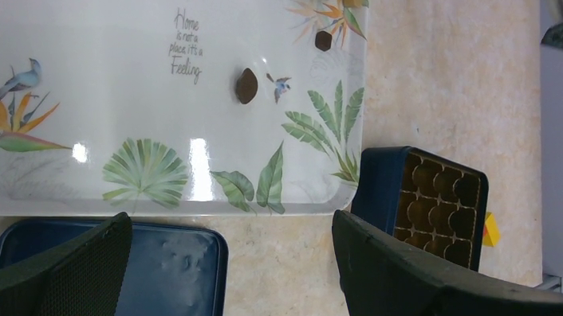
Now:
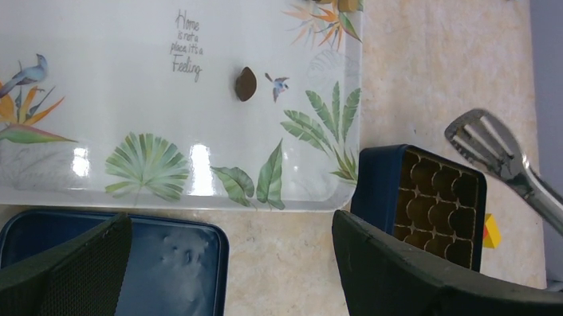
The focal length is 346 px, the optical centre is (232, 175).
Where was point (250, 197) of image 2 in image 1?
[249, 201]
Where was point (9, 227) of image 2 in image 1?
[6, 237]
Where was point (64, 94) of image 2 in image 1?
[59, 100]
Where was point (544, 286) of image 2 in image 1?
[540, 281]
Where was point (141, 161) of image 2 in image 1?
[139, 168]
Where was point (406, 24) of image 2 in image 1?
[412, 19]
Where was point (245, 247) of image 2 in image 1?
[244, 251]
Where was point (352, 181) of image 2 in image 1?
[354, 183]
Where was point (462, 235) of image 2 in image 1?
[462, 235]
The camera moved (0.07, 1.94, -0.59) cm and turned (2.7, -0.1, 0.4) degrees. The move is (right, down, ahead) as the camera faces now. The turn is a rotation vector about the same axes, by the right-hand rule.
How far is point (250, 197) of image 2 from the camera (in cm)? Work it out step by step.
In image 1: (249, 201)
Lens distortion: small
With the camera's turn undone = (249, 201) rotated by (-2.7, 0.1, -0.4) degrees = (250, 217)
Parallax in y = 217 - 197 = 20 px
Pixels from centre = 217 - 175 = 42 px
Depth = (focal length · move down - pixels from centre · move ahead) / parallax = (346 · 1.94 - 42 · (-0.59)) / 20 = (671.24 - (-24.78)) / 20 = 696.02 / 20 = 34.8 cm
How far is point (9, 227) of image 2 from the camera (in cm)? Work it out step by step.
In image 1: (6, 237)
Lens distortion: small
With the camera's turn undone = (6, 237) rotated by (-2.7, 0.1, -0.4) degrees = (5, 255)
Parallax in y = 255 - 227 = 28 px
Pixels from centre = 255 - 175 = 80 px
Depth = (focal length · move down - pixels from centre · move ahead) / parallax = (346 · 1.94 - 80 · (-0.59)) / 28 = (671.24 - (-47.2)) / 28 = 718.44 / 28 = 25.7 cm
